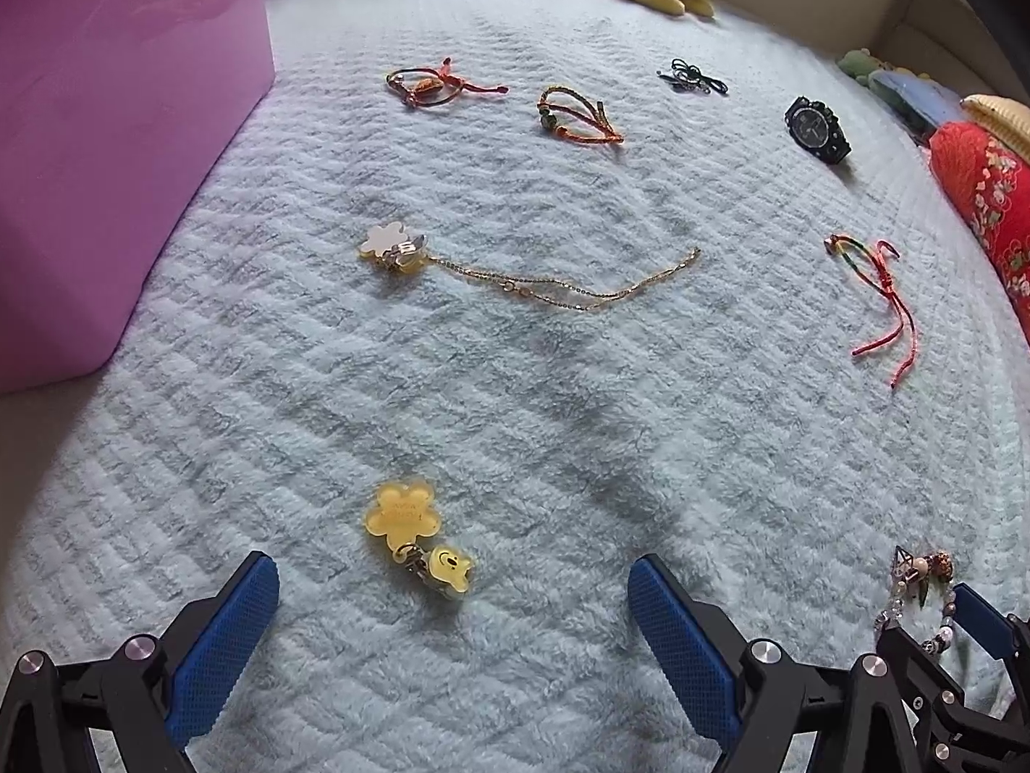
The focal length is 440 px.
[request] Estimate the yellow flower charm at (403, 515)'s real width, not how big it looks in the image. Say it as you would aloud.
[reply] two centimetres
